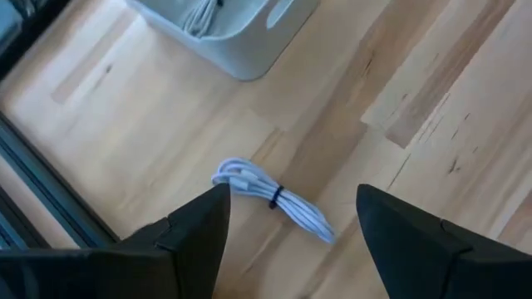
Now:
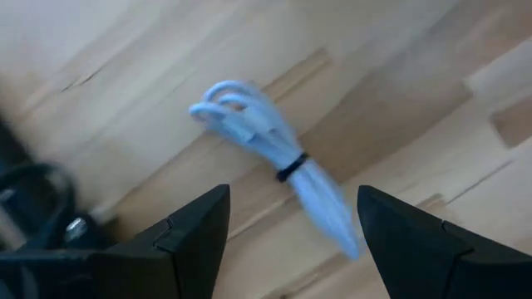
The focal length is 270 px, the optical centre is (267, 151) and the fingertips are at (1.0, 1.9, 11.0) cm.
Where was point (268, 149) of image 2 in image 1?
[259, 191]
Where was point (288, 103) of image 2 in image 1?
[266, 163]
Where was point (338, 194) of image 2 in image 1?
[313, 208]
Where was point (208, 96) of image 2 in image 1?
[219, 169]
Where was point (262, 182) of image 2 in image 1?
[264, 215]
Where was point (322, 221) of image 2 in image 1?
[309, 228]
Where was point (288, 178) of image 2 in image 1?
[276, 204]
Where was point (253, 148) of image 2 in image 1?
[251, 193]
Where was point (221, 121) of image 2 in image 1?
[229, 181]
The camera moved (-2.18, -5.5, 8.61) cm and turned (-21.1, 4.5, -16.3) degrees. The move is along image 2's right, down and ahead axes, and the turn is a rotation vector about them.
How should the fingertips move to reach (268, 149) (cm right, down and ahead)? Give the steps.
Match in image 1: (259, 191)
Lens distortion: small
With the camera's turn undone = (259, 191) rotated by (21.1, -4.5, 16.3) degrees = (241, 84)
Parallax in y = 84 - 149 = -65 px
Pixels from centre = 84 - 151 = -67 px
Depth = (focal length * move down - pixels from centre * move ahead) / parallax = (270 * (-5.5) - (-67) * 8.61) / (-65) = (-1485 - (-576.87)) / (-65) = -908.13 / (-65) = 14.0 cm
Right of the camera = (x - centre x) * depth / focal length = (268 - 267) * 14.0 / 270 = 0.1 cm
Down from the camera = (y - centre y) * depth / focal length = (149 - 151) * 14.0 / 270 = -0.1 cm
Offset = (right, down, depth) - fingertips = (0.1, -0.1, 14.0) - (1.0, 1.9, 11.0) = (-0.9, -2.0, 3.0) cm
If I closed now, would that point be between the fingertips? no
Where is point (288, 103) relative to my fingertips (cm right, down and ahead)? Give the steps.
Match in image 1: (266, 163)
Lens distortion: small
With the camera's turn undone = (266, 163) rotated by (21.1, -4.5, 16.3) degrees = (255, 58)
Parallax in y = 58 - 103 = -45 px
Pixels from centre = 58 - 151 = -93 px
Depth = (focal length * move down - pixels from centre * move ahead) / parallax = (270 * (-5.5) - (-93) * 8.61) / (-45) = (-1485 - (-800.73)) / (-45) = -684.27 / (-45) = 15.2 cm
Right of the camera = (x - centre x) * depth / focal length = (288 - 267) * 15.2 / 270 = 1.2 cm
Down from the camera = (y - centre y) * depth / focal length = (103 - 151) * 15.2 / 270 = -2.7 cm
Offset = (right, down, depth) - fingertips = (1.2, -2.7, 15.2) - (1.0, 1.9, 11.0) = (0.2, -4.6, 4.2) cm
If I closed now, would that point be between the fingertips? no
